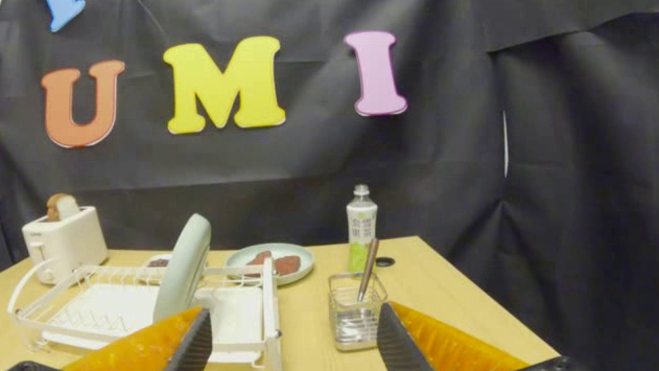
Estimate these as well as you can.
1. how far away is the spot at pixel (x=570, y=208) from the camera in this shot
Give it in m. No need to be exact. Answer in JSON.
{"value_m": 0.75}
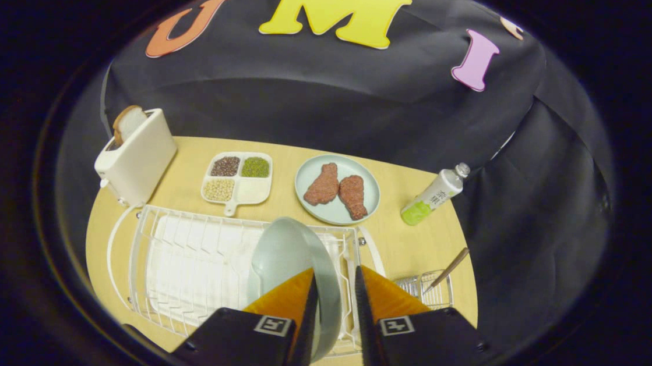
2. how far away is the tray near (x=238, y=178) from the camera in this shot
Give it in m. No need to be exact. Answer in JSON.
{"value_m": 0.39}
